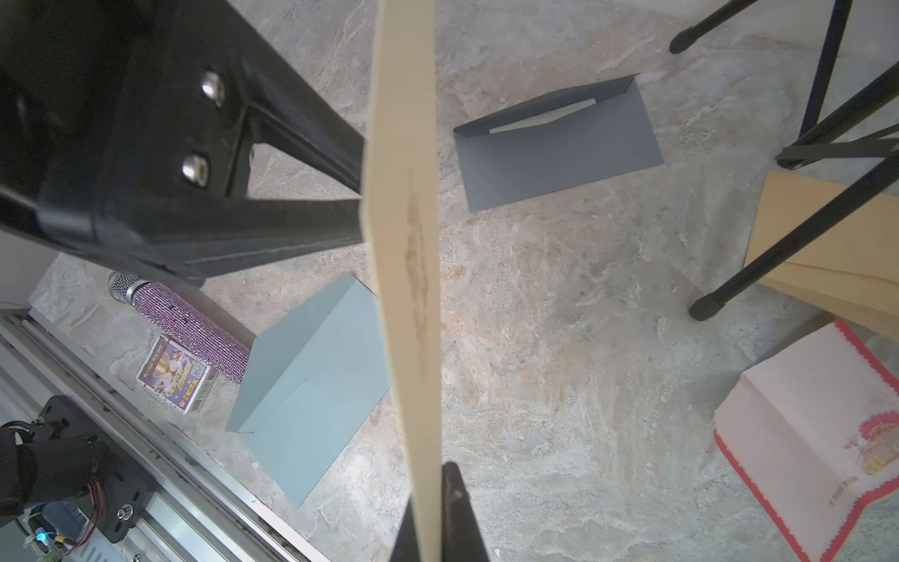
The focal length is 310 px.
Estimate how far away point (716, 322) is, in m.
0.315
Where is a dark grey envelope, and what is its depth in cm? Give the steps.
Location: (597, 143)
Endpoints: (460, 165), (647, 117)
Span in the image = sqrt((647 - 460)^2 + (165 - 117)^2) = 193 px
Physical span: about 22.7 cm
Distance from the camera = focal length * physical span / span in the image = 310 * 22.7 / 193 = 36.5 cm
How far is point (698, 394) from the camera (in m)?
0.305
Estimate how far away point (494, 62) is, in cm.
42.5
